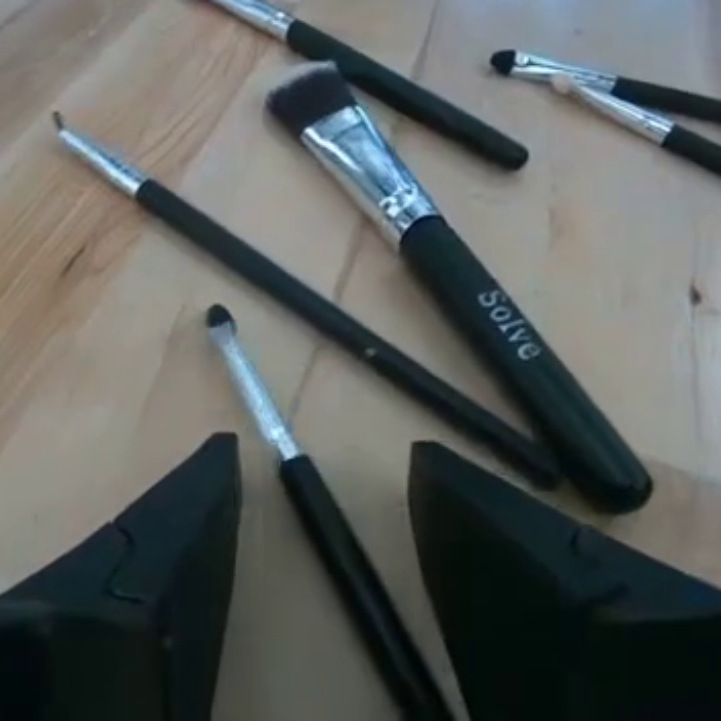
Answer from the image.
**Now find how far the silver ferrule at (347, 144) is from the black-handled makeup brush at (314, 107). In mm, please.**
16 millimeters

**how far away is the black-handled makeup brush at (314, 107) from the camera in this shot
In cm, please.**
16 centimeters

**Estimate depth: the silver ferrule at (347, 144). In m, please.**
0.15 meters

